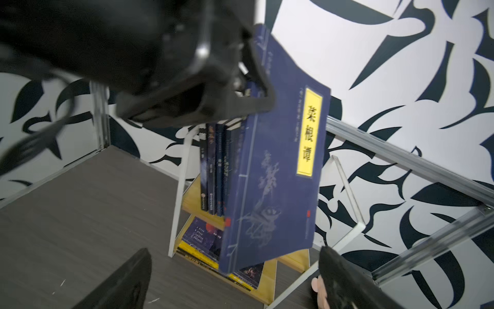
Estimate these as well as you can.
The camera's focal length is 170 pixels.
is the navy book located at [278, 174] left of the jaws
nope

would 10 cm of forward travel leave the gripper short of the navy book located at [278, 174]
nope

